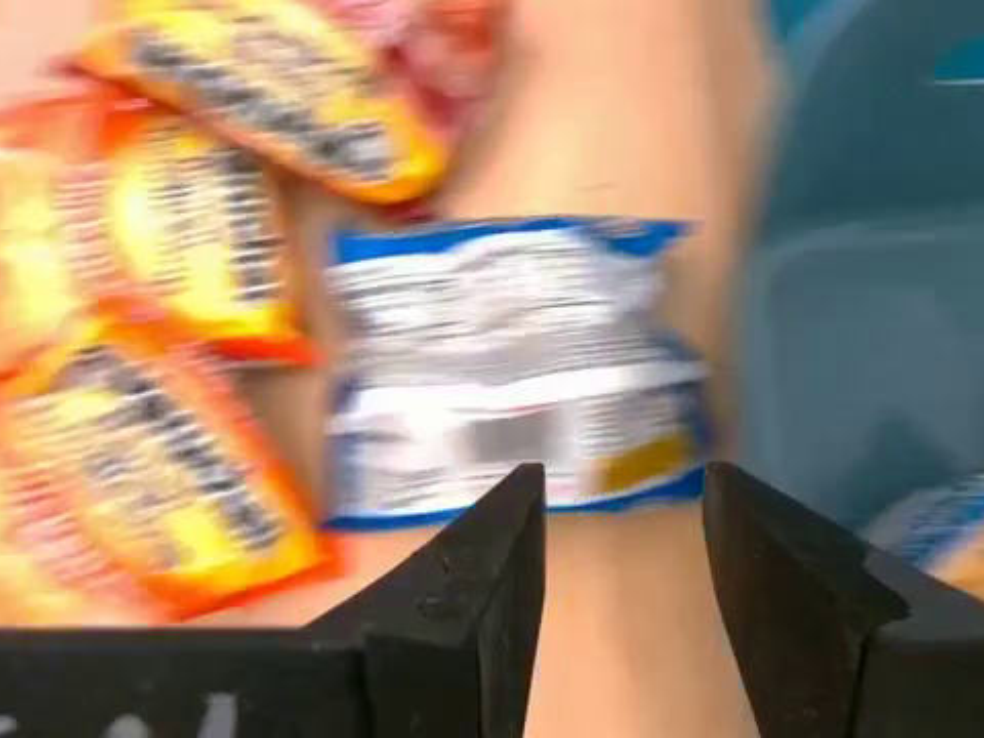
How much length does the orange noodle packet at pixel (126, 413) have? The longest visible dimension of the orange noodle packet at pixel (126, 413) is 0.098 meters.
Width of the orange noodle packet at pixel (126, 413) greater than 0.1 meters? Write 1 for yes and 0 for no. 0
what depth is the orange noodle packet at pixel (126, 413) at Looking through the camera, the orange noodle packet at pixel (126, 413) is about 0.194 meters away.
